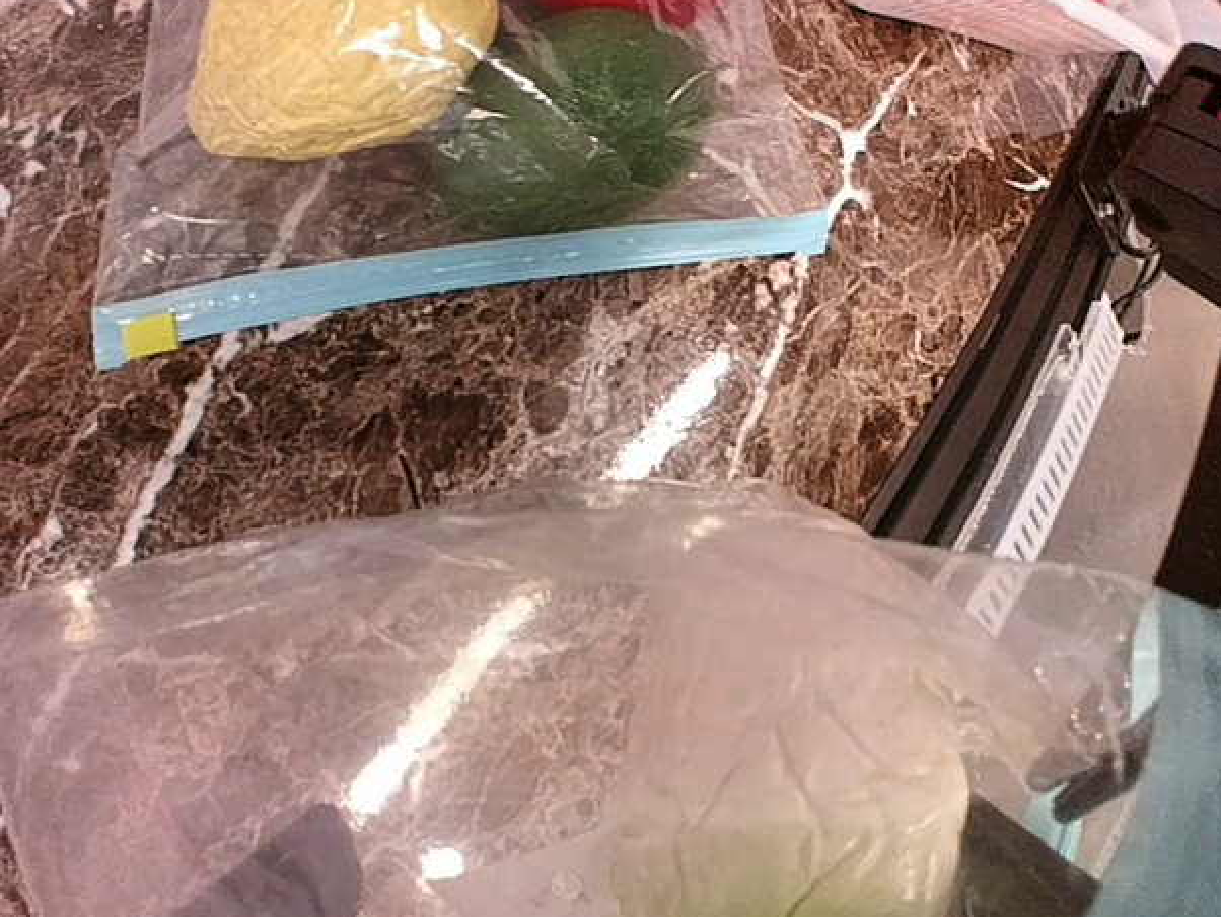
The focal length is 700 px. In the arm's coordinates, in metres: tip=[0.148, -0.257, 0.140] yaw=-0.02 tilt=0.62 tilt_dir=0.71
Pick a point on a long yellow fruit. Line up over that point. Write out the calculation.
Long yellow fruit: at (309, 72)
Where the gripper would land: (449, 648)
Error right in the picture ≈ -0.047 m
Error up in the picture ≈ 0.144 m
Picture right, in the arm's axes = (cos(yaw), sin(yaw)) = (cos(-0.02), sin(-0.02)) = (1.000, -0.020)
Picture up, in the arm's axes = (-sin(yaw), cos(yaw)) = (0.020, 1.000)
Move = error right * picture right + error up * picture up = -0.047 * (1.000, -0.020) + 0.144 * (0.020, 1.000) = (-0.044, 0.145) m
Goal = tip + move = (0.148, -0.257) + (-0.044, 0.145) = (0.104, -0.112) m
Distance to move = sqrt((-0.044)^2 + 0.145^2) = 0.152 m
Lined up to begin with (within 0.02 m)? 0.152 >= 0.02, so no
